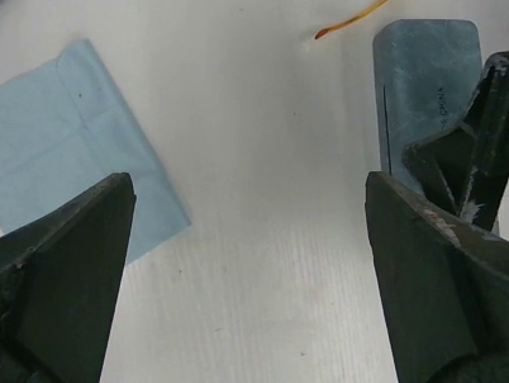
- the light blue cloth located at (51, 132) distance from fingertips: 8.1 inches
